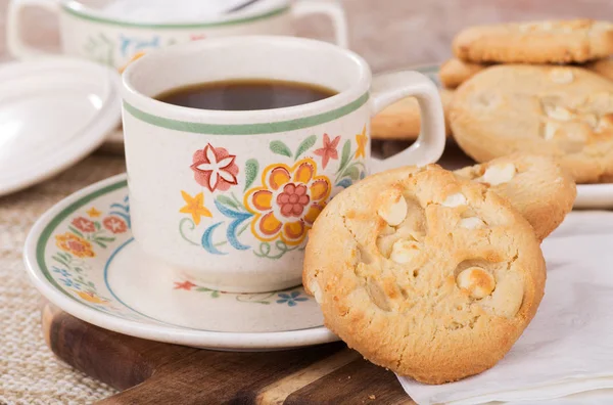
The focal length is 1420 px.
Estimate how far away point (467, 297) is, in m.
0.41
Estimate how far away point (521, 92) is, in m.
0.56
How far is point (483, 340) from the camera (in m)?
0.41
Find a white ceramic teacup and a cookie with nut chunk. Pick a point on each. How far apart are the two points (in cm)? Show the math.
White ceramic teacup: at (252, 153), depth ≈ 44.6 cm
Cookie with nut chunk: at (425, 273), depth ≈ 41.6 cm
Gap across the image ≈ 6.3 cm
Depth gap = 44.6 - 41.6 = 3.0 cm
Straight-line distance = sqrt(gap across the image^2 + depth gap^2) = sqrt(6.3^2 + 3.0^2) = 7.0 cm
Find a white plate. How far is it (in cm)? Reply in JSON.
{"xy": [152, 288], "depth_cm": 47.5}
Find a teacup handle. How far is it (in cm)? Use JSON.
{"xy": [428, 117], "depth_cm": 50.9}
